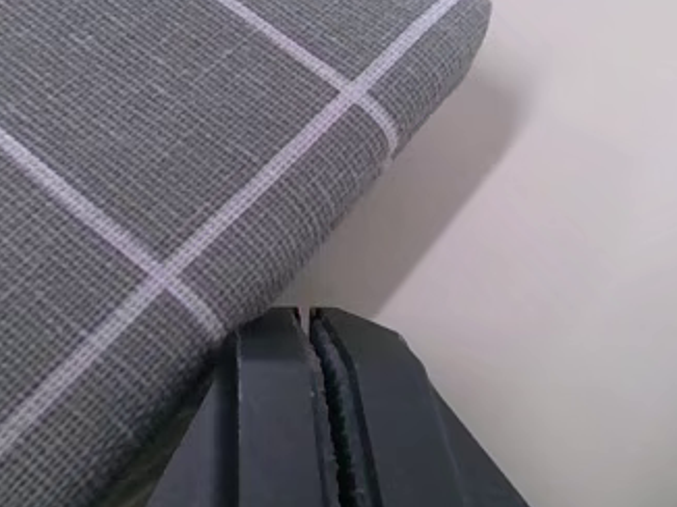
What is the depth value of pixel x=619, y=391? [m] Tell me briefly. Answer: Pixel x=619, y=391 is at a depth of 0.115 m.
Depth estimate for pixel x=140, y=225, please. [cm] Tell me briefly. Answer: Pixel x=140, y=225 sits 8.8 cm from the camera.
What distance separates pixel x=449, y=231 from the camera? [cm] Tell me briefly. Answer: From the viewpoint of this photo, pixel x=449, y=231 is 12.5 cm away.
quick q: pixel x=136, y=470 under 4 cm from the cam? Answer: No.
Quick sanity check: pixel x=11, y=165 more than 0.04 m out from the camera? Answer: Yes.
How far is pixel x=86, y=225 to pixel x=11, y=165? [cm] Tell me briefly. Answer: Pixel x=11, y=165 lies at a distance from pixel x=86, y=225 of about 1.2 cm.
